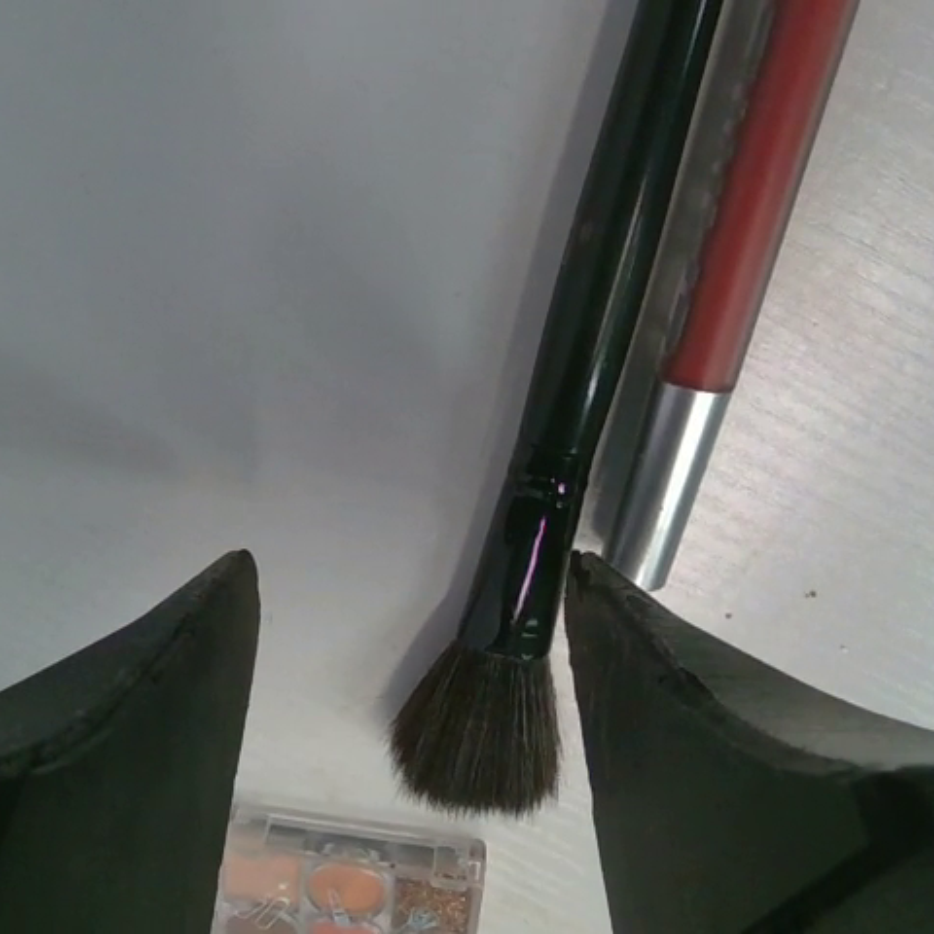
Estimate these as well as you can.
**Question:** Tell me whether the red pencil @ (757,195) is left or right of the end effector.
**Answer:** right

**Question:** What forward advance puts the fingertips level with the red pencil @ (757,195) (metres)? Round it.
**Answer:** 0.03

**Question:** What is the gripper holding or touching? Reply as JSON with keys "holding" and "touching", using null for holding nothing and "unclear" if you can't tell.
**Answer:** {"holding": null, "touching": "unclear"}

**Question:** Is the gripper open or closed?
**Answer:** The gripper is open, with a wide gap between its two fingers.

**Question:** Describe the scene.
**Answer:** A makeup brush with a glossy black handle and dark bristles lies on a pale surface, beside a slim red item with a silver end. A clear-lidded palette with orange and glittery brown pans is partly in view at the bottom. Two dark gripper fingers reach in from the lower left and right.

